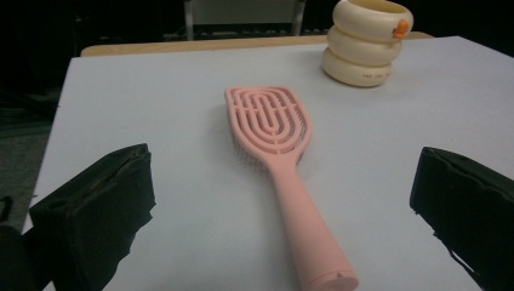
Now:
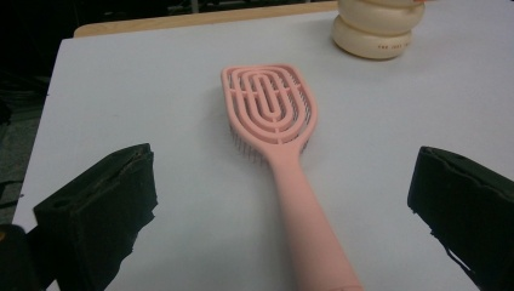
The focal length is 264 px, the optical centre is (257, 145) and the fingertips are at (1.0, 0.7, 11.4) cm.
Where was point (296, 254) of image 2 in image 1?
[296, 246]
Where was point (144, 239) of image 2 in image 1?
[145, 242]
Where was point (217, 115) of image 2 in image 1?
[219, 130]
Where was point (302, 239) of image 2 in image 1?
[302, 234]
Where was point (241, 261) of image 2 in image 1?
[243, 258]
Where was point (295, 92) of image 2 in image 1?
[291, 110]
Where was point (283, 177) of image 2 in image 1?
[282, 183]
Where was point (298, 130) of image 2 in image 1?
[295, 142]
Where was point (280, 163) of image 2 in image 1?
[279, 170]
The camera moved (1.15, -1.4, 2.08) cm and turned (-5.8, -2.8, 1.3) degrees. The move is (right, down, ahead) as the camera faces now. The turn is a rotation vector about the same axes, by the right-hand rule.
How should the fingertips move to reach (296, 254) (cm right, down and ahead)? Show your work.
Same point in image 1: (296, 246)
Lens distortion: small
Corrected for the turn = (296, 246) rotated by (5.8, 2.8, -1.3) degrees = (310, 216)
Shift in y = 216 - 254 = -38 px
Pixels from centre = 216 - 145 = 71 px
Depth = (focal length × move down - pixels from centre × move ahead) / shift = (264 × (-1.4) - 71 × 2.08) / (-38) = (-369.6 - 147.68) / (-38) = -517.28 / (-38) = 13.6 cm
Right of the camera = (x - centre x) × depth / focal length = (296 - 257) × 13.6 / 264 = 2.0 cm
Down from the camera = (y - centre y) × depth / focal length = (254 - 145) × 13.6 / 264 = 5.6 cm
Offset = (right, down, depth) - fingertips = (2.0, 5.6, 13.6) - (1.0, 0.7, 11.4) = (1.0, 4.9, 2.2) cm
If I closed now, would that point be between the fingertips? no
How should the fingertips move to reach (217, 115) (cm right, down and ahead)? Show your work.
Same point in image 1: (219, 130)
Lens distortion: small
Corrected for the turn = (219, 130) rotated by (5.8, 2.8, -1.3) degrees = (231, 104)
Shift in x = 231 - 217 = 14 px
Pixels from centre = 231 - 257 = -26 px
Depth = (focal length × move right - pixels from centre × move ahead) / shift = (264 × 1.15 - (-26) × 2.08) / 14 = (303.6 - (-54.08)) / 14 = 357.68 / 14 = 25.5 cm
Right of the camera = (x - centre x) × depth / focal length = (217 - 257) × 25.5 / 264 = -3.9 cm
Down from the camera = (y - centre y) × depth / focal length = (115 - 145) × 25.5 / 264 = -2.9 cm
Offset = (right, down, depth) - fingertips = (-3.9, -2.9, 25.5) - (1.0, 0.7, 11.4) = (-4.9, -3.6, 14.1) cm
If I closed now, would that point be between the fingertips? no
